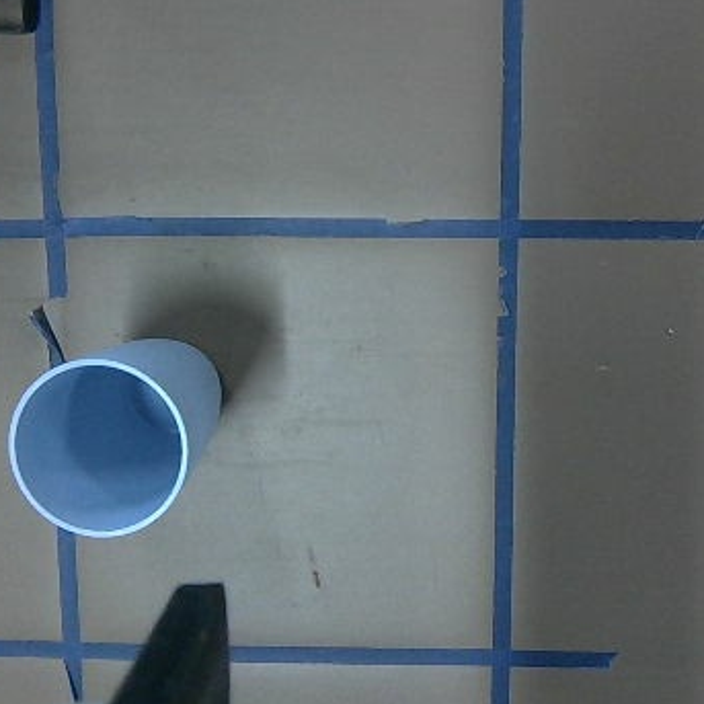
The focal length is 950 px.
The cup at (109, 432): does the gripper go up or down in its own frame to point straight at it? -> It's down.
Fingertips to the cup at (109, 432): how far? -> Distance is 0.378 m.
